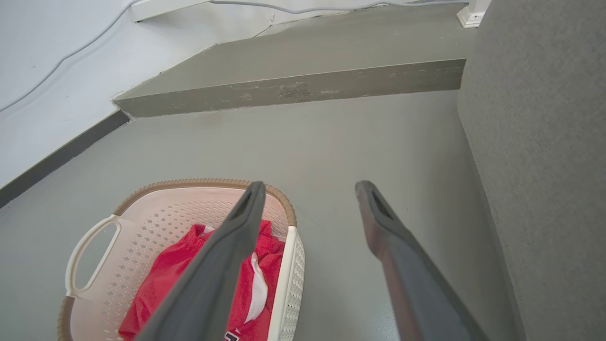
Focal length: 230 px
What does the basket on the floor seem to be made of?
It seems to be made of moulded plastic.
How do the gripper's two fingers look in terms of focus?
The gripper's fingers look soft and out of focus.
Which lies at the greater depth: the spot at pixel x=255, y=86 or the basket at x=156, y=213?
The spot at pixel x=255, y=86.
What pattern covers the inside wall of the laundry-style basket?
Rows of small holes
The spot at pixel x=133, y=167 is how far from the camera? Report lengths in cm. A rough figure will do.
Approximately 60 centimetres.
